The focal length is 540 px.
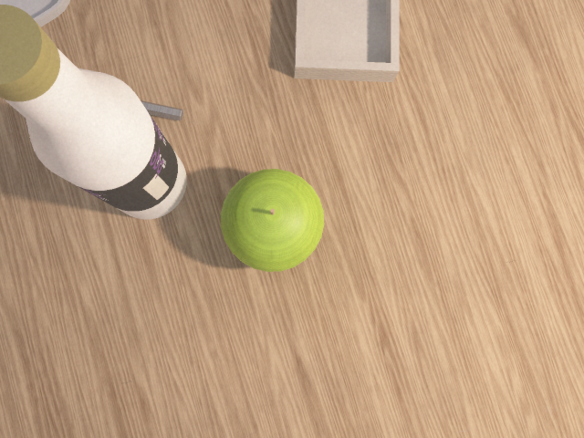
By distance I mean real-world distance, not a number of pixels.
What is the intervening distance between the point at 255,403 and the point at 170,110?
231mm

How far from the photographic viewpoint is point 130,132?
27.3cm

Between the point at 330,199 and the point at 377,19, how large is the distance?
6.05 inches

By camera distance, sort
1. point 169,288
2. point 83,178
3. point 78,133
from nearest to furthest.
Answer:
point 78,133
point 83,178
point 169,288

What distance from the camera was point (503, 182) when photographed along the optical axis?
16.92 inches

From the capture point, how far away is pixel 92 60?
17.00 inches

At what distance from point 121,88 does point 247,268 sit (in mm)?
181

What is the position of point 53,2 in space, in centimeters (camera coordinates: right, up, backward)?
(-19.1, 17.4, -43.4)

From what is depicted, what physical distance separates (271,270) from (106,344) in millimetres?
139

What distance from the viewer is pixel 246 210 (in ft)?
1.162

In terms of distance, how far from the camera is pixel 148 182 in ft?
1.067

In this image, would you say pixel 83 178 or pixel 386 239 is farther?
pixel 386 239

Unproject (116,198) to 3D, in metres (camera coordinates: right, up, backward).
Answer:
(-0.106, 0.012, -0.326)

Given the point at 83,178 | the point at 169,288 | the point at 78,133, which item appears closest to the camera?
the point at 78,133

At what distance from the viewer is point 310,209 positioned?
1.186 feet

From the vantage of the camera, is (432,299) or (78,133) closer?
(78,133)

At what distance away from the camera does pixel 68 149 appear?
253 mm

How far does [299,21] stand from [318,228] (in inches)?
6.60

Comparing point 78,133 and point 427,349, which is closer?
point 78,133

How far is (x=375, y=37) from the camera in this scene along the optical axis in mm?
440

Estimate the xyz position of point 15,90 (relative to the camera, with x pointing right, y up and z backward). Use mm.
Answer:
(-100, 46, -196)

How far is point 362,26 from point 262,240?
0.207 m

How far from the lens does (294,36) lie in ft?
1.446
